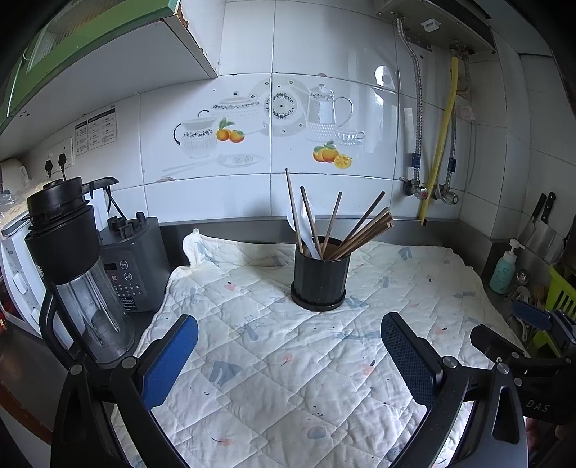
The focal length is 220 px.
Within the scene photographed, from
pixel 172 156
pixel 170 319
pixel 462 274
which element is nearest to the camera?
pixel 170 319

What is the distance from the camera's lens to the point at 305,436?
196 mm

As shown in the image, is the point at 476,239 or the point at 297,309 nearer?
the point at 297,309

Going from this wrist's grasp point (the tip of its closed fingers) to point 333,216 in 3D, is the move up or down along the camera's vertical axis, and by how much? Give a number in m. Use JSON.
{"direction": "up", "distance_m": 0.104}

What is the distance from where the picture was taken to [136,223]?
36.7cm

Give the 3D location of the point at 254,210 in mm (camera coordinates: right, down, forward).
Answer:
(-85, -99, 541)

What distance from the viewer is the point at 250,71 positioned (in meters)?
0.381

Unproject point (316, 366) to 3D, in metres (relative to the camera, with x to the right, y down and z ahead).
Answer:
(0.042, 0.175, 0.298)

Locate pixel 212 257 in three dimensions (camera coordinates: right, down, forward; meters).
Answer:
(-0.191, 0.019, 0.535)

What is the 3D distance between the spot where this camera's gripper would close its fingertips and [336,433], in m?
0.211

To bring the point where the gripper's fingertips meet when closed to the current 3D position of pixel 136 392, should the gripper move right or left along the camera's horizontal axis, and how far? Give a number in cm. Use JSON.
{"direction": "left", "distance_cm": 5.0}

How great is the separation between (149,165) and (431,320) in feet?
2.406

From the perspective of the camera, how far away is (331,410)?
22.9 cm

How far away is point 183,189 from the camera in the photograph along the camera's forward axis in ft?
1.604

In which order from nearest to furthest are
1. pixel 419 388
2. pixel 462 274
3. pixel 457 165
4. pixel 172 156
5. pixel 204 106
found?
pixel 419 388 → pixel 204 106 → pixel 172 156 → pixel 462 274 → pixel 457 165

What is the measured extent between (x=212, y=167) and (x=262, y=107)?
18.3 cm

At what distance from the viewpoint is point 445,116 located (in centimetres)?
39.4

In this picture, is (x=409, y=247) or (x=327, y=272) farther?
(x=409, y=247)

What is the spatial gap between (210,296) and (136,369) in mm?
396

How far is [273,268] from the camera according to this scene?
0.545 meters

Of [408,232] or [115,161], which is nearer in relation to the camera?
[115,161]

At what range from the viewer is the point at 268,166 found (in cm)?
49.7

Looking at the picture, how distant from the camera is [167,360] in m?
0.074

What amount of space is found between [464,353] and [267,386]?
0.352m

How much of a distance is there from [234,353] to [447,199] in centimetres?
67.1

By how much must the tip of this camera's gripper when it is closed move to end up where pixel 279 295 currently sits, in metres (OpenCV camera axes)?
(-0.019, 0.058, 0.322)

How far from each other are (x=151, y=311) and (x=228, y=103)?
19.05 inches
